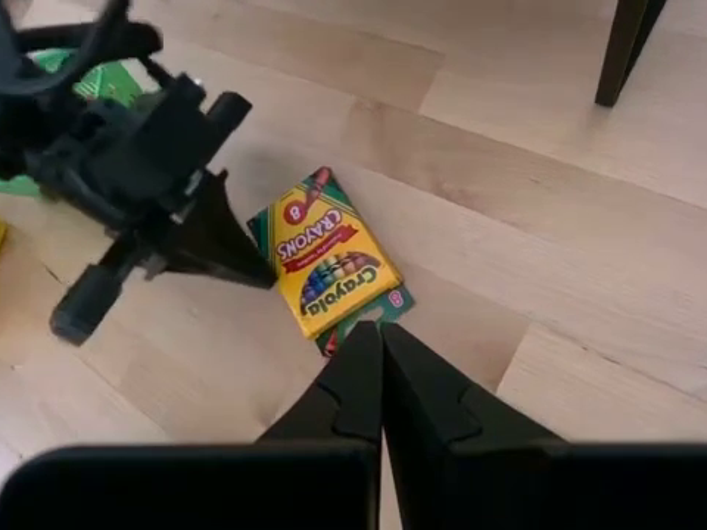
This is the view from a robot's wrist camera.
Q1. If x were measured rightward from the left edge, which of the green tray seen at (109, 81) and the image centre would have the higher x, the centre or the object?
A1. The centre

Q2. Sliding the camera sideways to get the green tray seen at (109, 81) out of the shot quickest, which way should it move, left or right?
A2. Right

